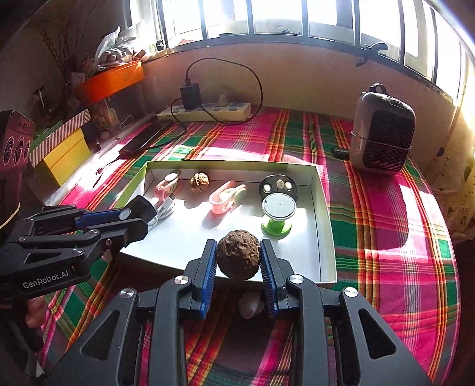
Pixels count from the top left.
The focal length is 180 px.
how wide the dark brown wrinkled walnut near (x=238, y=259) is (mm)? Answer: 26 mm
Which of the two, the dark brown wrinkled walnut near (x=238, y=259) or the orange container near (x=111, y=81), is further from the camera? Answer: the orange container
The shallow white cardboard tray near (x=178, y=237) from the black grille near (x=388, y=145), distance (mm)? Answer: 321 mm
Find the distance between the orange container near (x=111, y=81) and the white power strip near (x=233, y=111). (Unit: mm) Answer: 371 mm
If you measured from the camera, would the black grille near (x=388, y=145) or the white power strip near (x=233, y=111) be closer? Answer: the black grille
